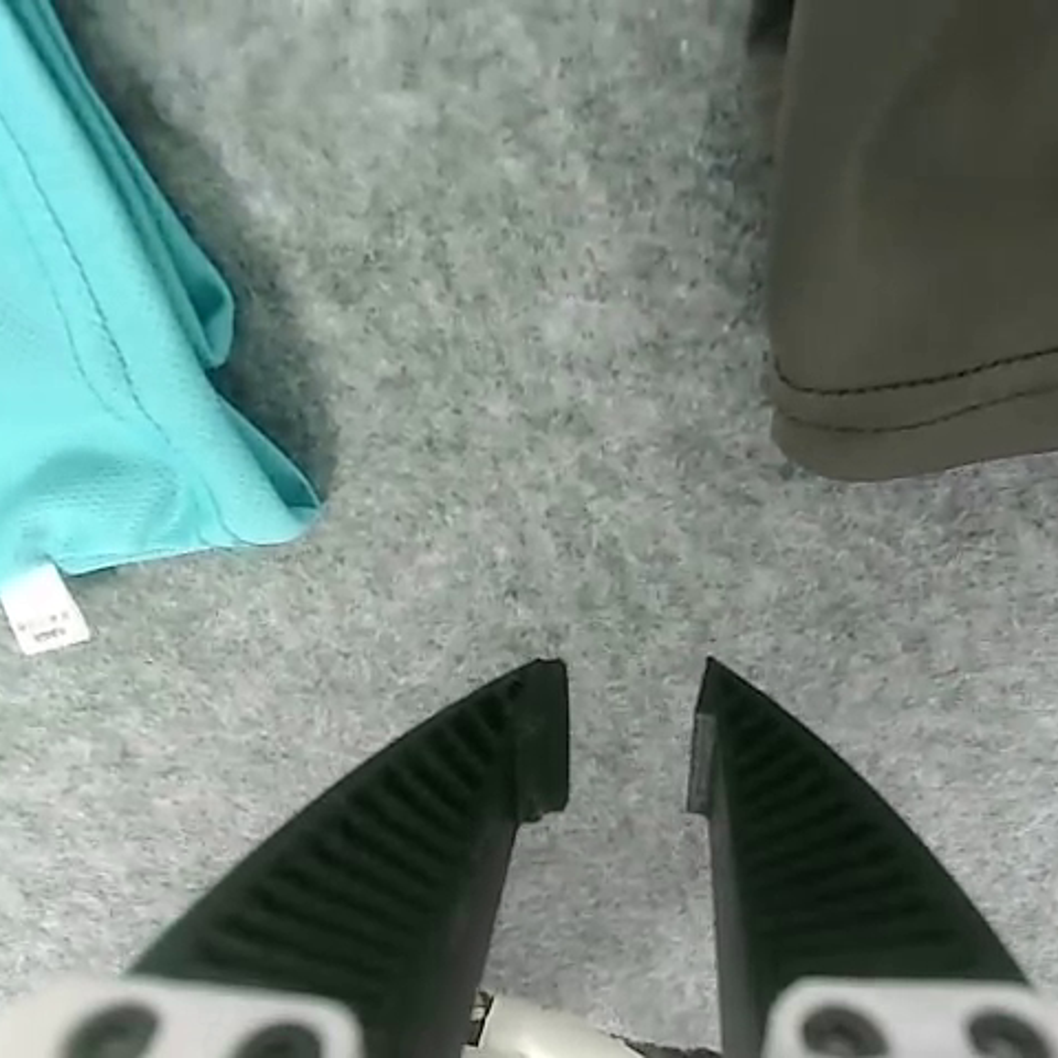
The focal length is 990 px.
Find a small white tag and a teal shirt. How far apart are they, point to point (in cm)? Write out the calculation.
Small white tag: pixel (45, 618), depth ≈ 18.3 cm
Teal shirt: pixel (73, 441), depth ≈ 16.9 cm
Offset in the image plane ≈ 3.4 cm
Depth offset = 18.3 - 16.9 = 1.4 cm
Distance = √(offset in the image plane² + depth offset²) = √(3.4² + 1.4²) = 3.7 cm
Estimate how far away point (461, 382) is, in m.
0.164
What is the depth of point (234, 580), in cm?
18.9
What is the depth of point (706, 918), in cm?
23.6
